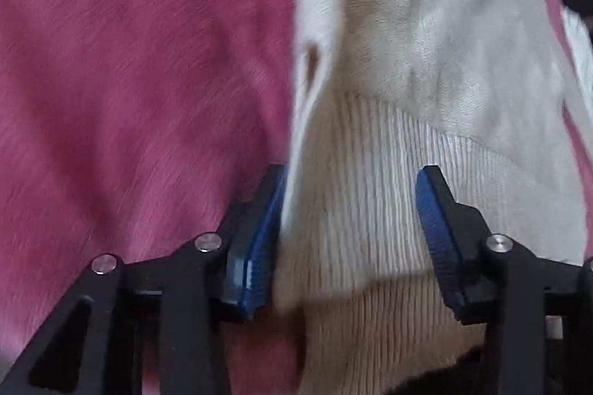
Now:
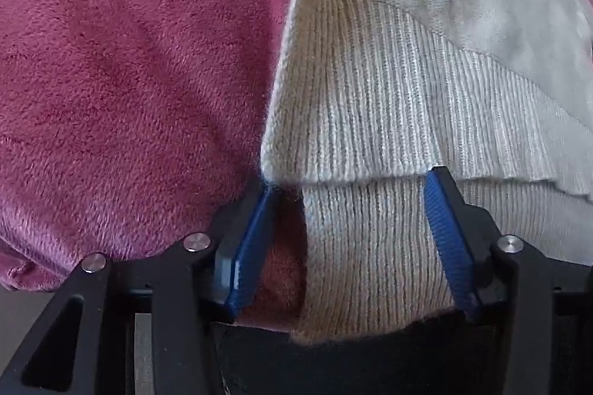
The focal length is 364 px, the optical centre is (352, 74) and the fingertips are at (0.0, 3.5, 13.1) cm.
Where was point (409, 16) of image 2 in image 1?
[399, 110]
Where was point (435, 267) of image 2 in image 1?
[420, 335]
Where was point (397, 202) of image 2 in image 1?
[386, 300]
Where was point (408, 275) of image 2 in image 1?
[396, 349]
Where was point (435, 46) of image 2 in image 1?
[421, 137]
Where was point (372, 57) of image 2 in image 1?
[363, 162]
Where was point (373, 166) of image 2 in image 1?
[366, 274]
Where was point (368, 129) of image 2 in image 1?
[361, 239]
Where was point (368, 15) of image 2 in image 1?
[360, 114]
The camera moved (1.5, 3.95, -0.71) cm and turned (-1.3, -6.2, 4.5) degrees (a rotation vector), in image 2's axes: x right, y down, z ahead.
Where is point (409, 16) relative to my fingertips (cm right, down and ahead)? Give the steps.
Match in image 1: (399, 110)
Lens distortion: small
Without the rotation = (399, 110) rotated by (1.3, 6.2, -4.5) degrees = (442, 97)
Disparity in y = 97 - 16 = 81 px
Pixels from centre = 97 - 74 = 23 px
Depth = (focal length × move down - pixels from centre × move ahead) / disparity = (364 × 3.95 - 23 × (-0.71)) / 81 = (1437.8 - (-16.33)) / 81 = 1454.13 / 81 = 18.0 cm
Right of the camera ≈ 2.9 cm
Down from the camera ≈ -3.0 cm
Offset = (right, down, depth) - fingertips = (2.9, -3.0, 18.0) - (0.0, 3.5, 13.1) = (2.9, -6.5, 4.9) cm
Would the fingertips close on that exact spot? no
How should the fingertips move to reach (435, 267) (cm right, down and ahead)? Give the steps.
Match in image 1: (420, 335)
Lens distortion: too large to triangulate
Estimated depth ≈ 13.1 cm
Right of the camera ≈ 3.4 cm
Down from the camera ≈ 7.9 cm
Offset = (right, down, depth) - fingertips = (3.4, 7.9, 13.1) - (0.0, 3.5, 13.1) = (3.4, 4.4, 0.0) cm
Would the fingertips close on that exact spot? no
